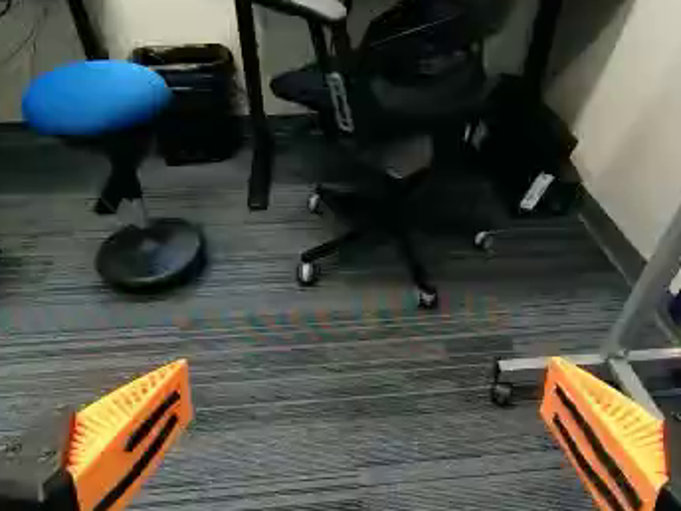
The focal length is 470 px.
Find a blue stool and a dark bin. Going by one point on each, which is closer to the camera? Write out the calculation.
Blue stool: pixel (97, 105), depth ≈ 101.4 cm
Dark bin: pixel (200, 131), depth ≈ 188.9 cm
Compare the depths: 101.4 < 188.9
Closer: blue stool
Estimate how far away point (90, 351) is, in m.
1.229
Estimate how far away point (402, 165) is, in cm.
132.2
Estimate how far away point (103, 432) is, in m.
0.135
